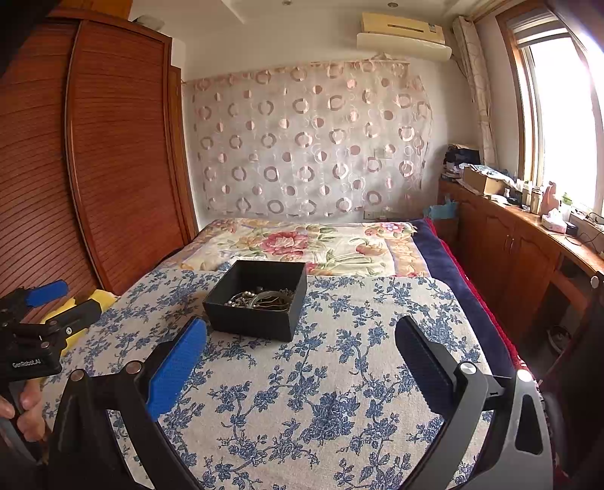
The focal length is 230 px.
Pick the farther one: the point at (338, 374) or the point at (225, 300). the point at (225, 300)
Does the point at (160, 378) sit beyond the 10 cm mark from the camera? no
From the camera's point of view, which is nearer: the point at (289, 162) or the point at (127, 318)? the point at (127, 318)
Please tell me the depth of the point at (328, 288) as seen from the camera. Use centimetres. approximately 41.5 cm
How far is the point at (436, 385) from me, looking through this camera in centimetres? approximately 6.2 cm
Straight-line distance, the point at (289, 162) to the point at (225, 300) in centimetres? approximately 190.6 cm
